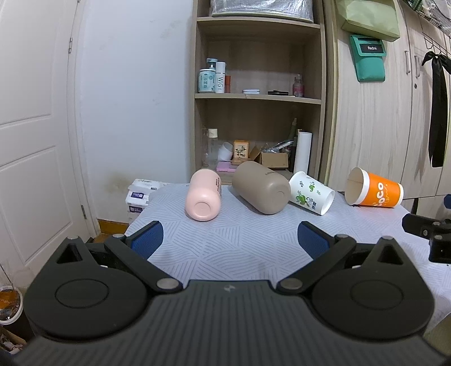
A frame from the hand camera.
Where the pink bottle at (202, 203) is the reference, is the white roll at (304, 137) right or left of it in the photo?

Right

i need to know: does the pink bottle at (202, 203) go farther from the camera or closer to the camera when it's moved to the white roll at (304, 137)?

Farther

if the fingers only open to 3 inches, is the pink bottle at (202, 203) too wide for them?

No

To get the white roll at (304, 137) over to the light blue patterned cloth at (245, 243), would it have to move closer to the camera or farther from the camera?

Closer

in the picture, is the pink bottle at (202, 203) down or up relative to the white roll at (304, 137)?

Down

